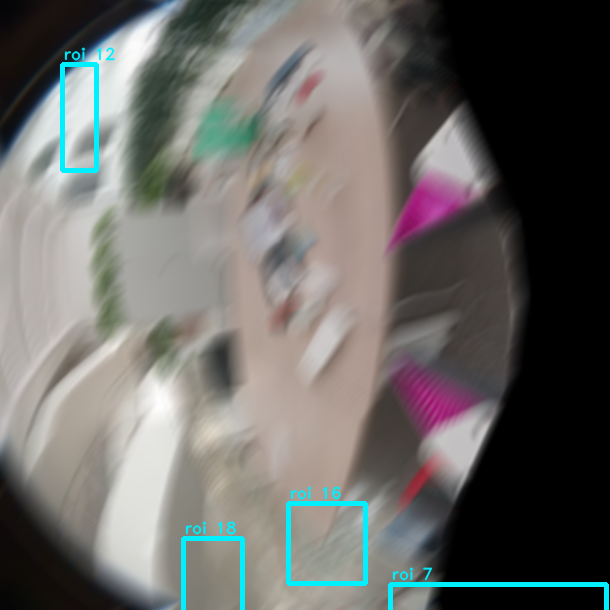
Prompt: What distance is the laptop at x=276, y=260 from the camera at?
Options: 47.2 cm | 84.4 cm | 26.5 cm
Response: 84.4 cm

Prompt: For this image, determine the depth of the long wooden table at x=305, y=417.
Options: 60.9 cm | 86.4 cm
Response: 86.4 cm

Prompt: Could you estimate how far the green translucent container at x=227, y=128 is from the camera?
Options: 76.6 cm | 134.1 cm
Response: 76.6 cm

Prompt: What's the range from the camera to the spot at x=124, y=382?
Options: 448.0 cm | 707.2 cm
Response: 448.0 cm

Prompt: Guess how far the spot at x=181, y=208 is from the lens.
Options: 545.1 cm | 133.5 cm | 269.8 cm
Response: 269.8 cm

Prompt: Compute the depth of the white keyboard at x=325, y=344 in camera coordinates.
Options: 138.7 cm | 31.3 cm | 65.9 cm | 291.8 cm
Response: 65.9 cm

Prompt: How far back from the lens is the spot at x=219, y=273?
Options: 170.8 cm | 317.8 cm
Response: 317.8 cm

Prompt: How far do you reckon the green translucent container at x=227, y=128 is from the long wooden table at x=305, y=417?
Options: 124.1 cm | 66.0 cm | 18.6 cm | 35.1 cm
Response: 124.1 cm

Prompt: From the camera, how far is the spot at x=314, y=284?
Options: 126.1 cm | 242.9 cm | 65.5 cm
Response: 65.5 cm

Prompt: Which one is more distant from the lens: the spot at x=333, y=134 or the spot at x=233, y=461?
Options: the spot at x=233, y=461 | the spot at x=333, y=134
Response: the spot at x=233, y=461

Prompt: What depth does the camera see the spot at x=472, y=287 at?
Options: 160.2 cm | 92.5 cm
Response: 92.5 cm

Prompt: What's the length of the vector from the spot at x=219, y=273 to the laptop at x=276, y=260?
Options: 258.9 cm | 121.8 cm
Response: 258.9 cm

